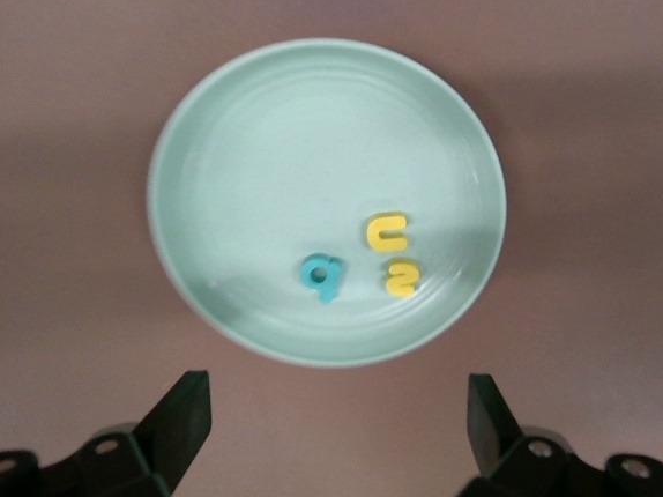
Prompt: Looking at the picture, what's the actual width of the pale mint-green plate at 308,138?
Response: 19.6 cm.

